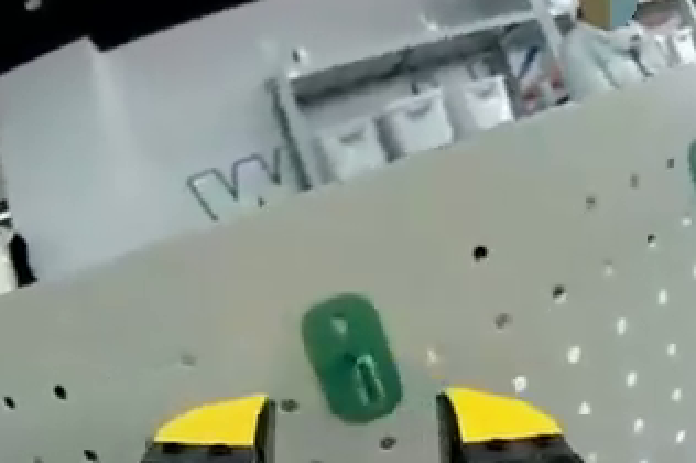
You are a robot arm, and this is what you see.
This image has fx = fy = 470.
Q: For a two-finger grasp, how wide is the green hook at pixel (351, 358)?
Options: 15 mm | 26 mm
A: 26 mm
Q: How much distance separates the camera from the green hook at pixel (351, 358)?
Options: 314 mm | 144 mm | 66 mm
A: 144 mm
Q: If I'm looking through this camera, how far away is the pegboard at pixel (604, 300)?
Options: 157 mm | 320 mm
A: 157 mm
